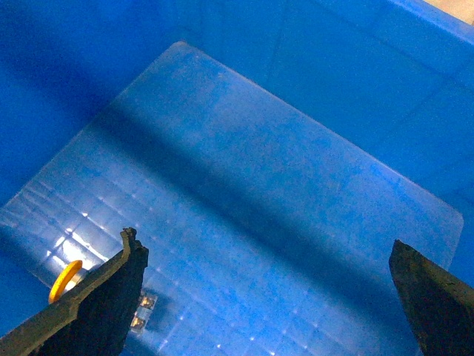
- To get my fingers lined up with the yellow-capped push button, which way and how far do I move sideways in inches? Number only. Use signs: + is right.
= -6
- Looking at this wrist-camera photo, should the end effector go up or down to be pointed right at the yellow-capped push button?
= down
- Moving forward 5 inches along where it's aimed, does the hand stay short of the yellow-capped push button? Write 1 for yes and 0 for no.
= 0
